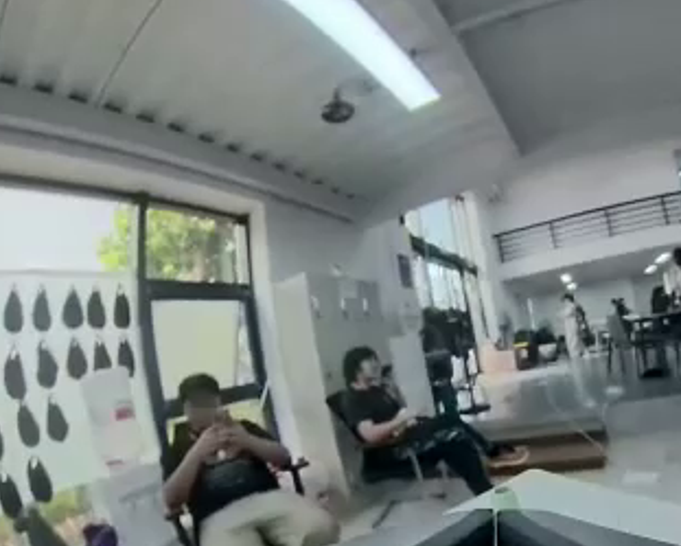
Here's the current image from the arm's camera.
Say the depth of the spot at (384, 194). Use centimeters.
Around 367.4 centimeters.
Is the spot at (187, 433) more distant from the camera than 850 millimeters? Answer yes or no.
Yes
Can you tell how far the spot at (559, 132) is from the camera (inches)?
Estimated at 98.0 inches.
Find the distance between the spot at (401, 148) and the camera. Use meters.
Estimated at 2.924 meters.
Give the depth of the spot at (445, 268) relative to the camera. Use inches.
Estimated at 181.0 inches.
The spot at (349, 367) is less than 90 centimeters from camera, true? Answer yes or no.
No
